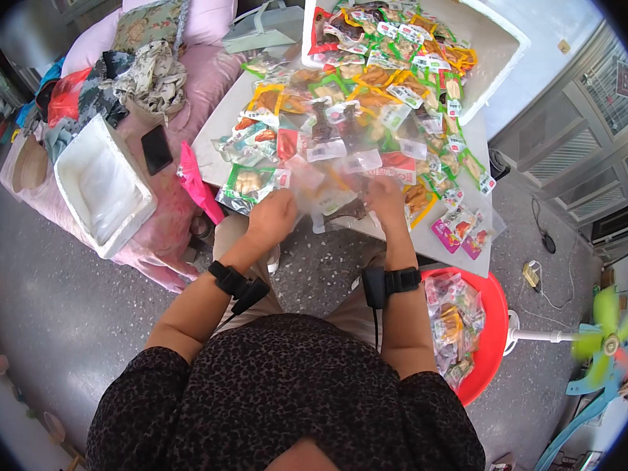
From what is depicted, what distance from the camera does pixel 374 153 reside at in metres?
0.46

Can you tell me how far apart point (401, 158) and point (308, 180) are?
21.4 cm

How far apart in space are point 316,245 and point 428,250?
0.52 m

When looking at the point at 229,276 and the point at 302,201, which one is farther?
the point at 302,201

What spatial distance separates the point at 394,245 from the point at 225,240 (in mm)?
335

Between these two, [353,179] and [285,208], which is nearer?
[285,208]

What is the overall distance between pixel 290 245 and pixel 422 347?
2.272ft

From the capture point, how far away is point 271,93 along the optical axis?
49.3cm

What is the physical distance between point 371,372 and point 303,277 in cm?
68.5

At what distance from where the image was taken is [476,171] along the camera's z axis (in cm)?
54.8

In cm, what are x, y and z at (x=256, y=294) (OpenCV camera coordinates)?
(-9.0, 9.4, 36.7)

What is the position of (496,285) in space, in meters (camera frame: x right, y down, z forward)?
(0.790, 0.215, 0.800)

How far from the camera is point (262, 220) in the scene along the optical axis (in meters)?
0.37

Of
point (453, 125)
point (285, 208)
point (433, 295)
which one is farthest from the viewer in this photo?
point (433, 295)

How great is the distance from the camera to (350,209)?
46.4 cm

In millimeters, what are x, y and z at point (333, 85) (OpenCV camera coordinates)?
(49, -361, 497)

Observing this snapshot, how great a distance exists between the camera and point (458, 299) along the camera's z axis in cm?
85.8

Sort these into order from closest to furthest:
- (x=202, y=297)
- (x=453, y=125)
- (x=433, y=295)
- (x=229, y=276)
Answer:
(x=202, y=297), (x=229, y=276), (x=453, y=125), (x=433, y=295)

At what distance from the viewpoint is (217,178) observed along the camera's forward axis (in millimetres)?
480

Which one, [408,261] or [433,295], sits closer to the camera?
[408,261]

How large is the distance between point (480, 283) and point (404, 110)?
829mm

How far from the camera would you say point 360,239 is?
37.52 inches

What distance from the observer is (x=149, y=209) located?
1.509ft
